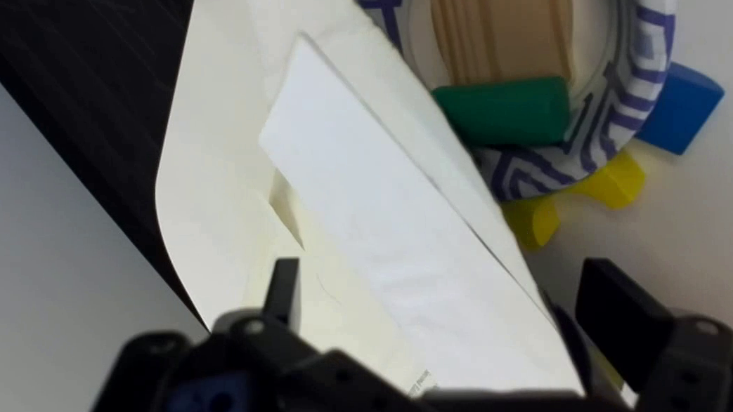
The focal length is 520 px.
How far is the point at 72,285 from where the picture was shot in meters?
2.099

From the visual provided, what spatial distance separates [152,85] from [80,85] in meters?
0.542

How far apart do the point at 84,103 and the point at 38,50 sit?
345 mm

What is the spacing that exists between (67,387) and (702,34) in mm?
2215

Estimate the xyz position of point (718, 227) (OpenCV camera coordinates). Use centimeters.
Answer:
(15.0, 0.9, 22.8)

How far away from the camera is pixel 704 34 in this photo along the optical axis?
0.679ft

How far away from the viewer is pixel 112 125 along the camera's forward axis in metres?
2.175

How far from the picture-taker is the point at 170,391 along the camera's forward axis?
0.093m

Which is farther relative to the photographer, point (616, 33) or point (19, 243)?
point (19, 243)

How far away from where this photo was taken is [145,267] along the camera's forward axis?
2276 millimetres

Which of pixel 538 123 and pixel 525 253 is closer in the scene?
pixel 538 123

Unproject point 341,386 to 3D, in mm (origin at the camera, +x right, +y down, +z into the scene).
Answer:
(-4, 31, 88)

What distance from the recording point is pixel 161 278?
231.3cm

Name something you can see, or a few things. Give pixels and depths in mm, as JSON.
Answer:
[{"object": "open book", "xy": [336, 309], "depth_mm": 362}, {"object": "patterned bowl", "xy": [651, 51], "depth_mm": 191}]

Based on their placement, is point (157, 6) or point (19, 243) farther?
point (19, 243)

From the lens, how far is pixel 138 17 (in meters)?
1.768

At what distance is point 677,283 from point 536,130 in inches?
3.87

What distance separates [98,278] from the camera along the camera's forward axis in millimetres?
2162
